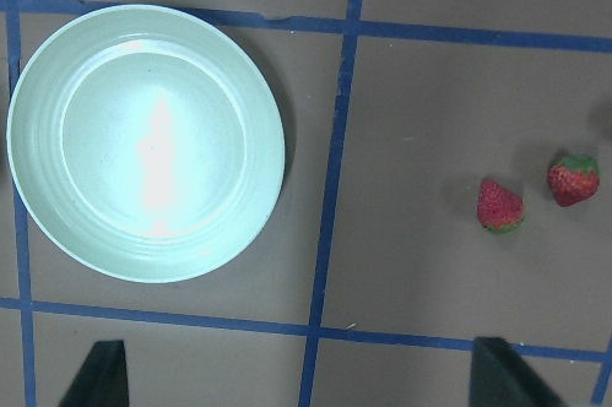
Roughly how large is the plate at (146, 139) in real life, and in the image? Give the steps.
Physical span ≈ 19.5 cm
Edges: (145, 5), (145, 281)
Span in pixels = 281 − 5 = 276 px
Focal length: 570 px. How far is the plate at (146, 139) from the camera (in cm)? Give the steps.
Distance = focal length × physical span ÷ span in pixels = 570 × 19.5 ÷ 276 = 40.3 cm
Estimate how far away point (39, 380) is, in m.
0.495
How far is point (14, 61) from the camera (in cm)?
41.2
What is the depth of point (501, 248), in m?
0.436
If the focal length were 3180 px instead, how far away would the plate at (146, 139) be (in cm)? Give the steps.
Distance = focal length × physical span ÷ span in pixels = 3180 × 19.5 ÷ 276 = 224.7 cm
